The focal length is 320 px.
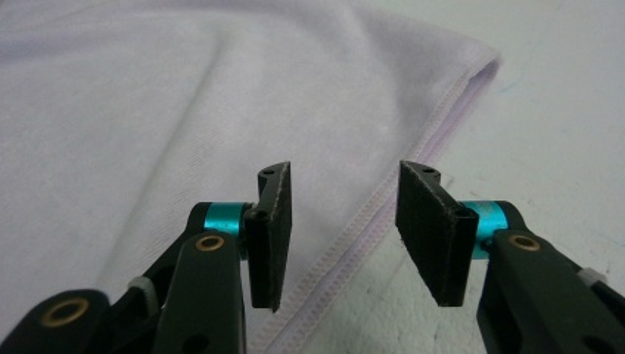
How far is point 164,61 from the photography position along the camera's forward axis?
0.703ft

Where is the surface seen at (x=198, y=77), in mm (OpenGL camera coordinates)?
(-73, 63, -204)

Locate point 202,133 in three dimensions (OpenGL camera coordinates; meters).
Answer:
(-0.060, 0.024, -0.177)

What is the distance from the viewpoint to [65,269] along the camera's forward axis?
13.5 centimetres

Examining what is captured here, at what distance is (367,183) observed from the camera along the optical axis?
6.23 inches

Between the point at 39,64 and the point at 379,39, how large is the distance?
23.5 centimetres

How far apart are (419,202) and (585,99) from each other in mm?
176

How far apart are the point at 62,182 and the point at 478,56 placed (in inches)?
9.50

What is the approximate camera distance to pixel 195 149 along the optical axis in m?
0.171

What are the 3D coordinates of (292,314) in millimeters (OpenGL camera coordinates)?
(-8, -54, -125)

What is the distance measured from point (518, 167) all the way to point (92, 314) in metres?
0.182

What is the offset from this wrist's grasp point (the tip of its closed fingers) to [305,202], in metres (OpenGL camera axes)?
(-0.012, -0.006, -0.040)

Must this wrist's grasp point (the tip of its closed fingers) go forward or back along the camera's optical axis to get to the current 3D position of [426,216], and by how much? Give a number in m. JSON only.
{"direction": "back", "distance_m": 0.029}

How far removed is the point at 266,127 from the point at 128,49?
12.8 centimetres

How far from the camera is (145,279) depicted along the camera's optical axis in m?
0.064

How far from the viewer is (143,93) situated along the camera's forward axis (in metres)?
0.197

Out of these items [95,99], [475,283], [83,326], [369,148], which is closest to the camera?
[83,326]

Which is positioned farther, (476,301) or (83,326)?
(476,301)

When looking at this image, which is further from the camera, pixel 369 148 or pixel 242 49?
pixel 242 49

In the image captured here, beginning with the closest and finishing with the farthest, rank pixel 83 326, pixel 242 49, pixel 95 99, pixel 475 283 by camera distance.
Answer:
pixel 83 326 < pixel 475 283 < pixel 95 99 < pixel 242 49

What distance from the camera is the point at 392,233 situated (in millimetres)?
144

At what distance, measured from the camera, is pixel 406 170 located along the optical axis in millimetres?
97

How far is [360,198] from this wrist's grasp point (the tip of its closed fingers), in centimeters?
4.4

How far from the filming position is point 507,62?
210 mm

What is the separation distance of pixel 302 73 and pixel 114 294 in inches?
6.17

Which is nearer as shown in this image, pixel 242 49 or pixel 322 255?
pixel 322 255

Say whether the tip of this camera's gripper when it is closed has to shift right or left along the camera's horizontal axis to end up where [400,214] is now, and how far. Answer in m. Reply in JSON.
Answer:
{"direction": "right", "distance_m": 0.020}
